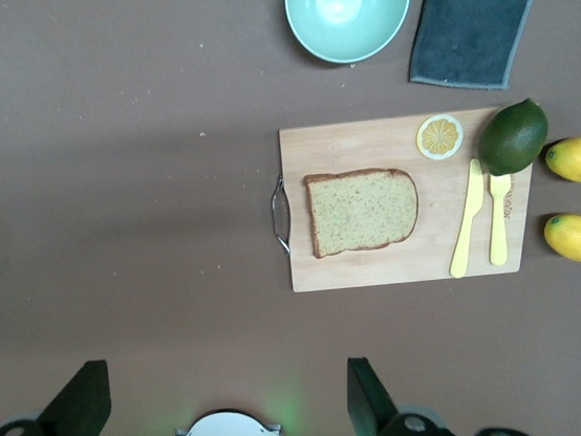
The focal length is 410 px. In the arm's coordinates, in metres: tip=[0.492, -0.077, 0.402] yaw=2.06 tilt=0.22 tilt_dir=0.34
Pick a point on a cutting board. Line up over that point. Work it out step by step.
Cutting board: pixel (336, 148)
Where the gripper would land: (254, 163)
Gap right in the picture ≈ 0.107 m
Gap up in the picture ≈ 0.020 m
Picture right, in the arm's axes = (cos(yaw), sin(yaw)) = (cos(2.06), sin(2.06)) = (-0.470, 0.883)
Picture up, in the arm's axes = (-sin(yaw), cos(yaw)) = (-0.883, -0.470)
Move = gap right × picture right + gap up × picture up = 0.107 × (-0.470, 0.883) + 0.020 × (-0.883, -0.470) = (-0.068, 0.085) m
Goal = tip + move = (0.492, -0.077) + (-0.068, 0.085) = (0.424, 0.008) m
Length of the move = √((-0.068)² + 0.085²) = 0.109 m
Lined up to begin with (within 0.02 m)? 0.109 ≥ 0.02, so no
